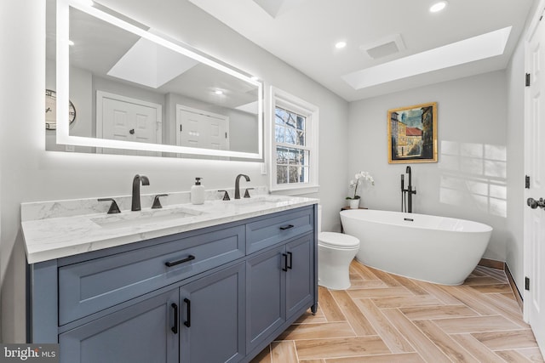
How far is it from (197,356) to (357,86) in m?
3.70

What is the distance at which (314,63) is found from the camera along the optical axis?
9.08ft

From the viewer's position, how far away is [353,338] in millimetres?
1753

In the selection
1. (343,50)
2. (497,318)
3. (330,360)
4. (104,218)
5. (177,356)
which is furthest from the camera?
(343,50)

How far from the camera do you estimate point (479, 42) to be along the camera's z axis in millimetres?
2676

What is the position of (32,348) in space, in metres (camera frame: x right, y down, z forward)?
(-0.71, 0.50, 0.72)

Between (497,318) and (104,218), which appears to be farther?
(497,318)

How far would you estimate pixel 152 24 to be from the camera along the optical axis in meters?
1.58

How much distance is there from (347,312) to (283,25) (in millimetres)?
2537

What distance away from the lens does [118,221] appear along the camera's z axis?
51.1 inches

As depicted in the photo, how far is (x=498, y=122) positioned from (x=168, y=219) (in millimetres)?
3866

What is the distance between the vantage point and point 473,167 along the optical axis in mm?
3137

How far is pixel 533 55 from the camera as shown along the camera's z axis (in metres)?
1.77

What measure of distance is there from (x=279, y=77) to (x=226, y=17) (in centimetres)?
84

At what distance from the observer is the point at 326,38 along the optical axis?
230 centimetres

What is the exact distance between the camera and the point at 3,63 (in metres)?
1.08

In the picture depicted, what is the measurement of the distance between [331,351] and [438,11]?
2684mm

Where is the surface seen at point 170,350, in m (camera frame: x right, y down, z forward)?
(-0.42, 0.71, 1.01)

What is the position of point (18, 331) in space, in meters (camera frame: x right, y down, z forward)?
(-1.17, 0.70, 1.12)

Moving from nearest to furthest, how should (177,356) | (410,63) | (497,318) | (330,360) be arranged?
(177,356), (330,360), (497,318), (410,63)

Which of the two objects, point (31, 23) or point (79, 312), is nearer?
point (79, 312)

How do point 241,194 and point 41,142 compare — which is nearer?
point 41,142

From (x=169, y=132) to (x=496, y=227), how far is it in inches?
150
